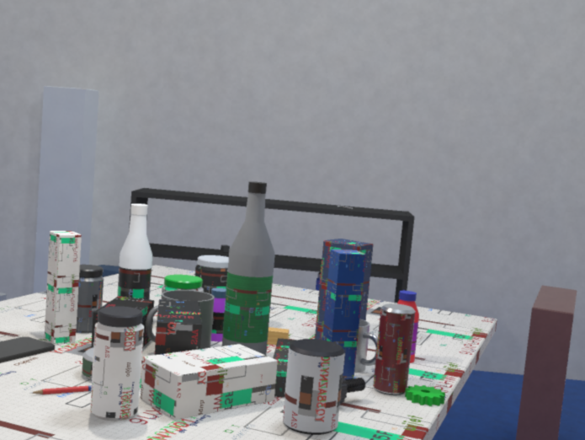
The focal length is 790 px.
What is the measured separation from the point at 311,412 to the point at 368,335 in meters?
0.31

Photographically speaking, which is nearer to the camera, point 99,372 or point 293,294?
point 99,372

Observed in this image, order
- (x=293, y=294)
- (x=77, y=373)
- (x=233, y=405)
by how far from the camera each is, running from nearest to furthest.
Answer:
(x=233, y=405) < (x=77, y=373) < (x=293, y=294)

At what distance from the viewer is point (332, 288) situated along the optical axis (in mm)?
1250

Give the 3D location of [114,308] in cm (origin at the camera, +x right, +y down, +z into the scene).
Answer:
(-23.3, 11.5, 103.4)

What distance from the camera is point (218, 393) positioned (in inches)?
42.21

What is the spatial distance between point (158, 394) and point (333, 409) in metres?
0.24

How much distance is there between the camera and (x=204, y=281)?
5.365 feet

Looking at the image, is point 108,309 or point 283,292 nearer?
point 108,309

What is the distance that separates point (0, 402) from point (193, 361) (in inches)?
10.15

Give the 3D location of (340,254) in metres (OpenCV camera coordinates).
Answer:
(0.075, 0.055, 1.231)

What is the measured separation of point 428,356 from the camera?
1.46 metres

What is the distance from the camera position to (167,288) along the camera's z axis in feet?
4.84

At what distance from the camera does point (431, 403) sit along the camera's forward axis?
117.6 cm

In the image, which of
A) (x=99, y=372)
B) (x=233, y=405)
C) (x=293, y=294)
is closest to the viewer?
(x=99, y=372)

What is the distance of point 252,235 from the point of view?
4.212 ft

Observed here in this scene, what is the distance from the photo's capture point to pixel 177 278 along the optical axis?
1488 millimetres

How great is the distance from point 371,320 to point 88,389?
0.76 m

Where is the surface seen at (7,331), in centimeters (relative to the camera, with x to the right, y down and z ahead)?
(-49.8, 19.5, 138.0)

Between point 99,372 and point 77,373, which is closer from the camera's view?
point 99,372

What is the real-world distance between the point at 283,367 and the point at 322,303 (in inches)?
13.17

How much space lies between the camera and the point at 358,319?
1255 mm

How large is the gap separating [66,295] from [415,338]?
610 millimetres
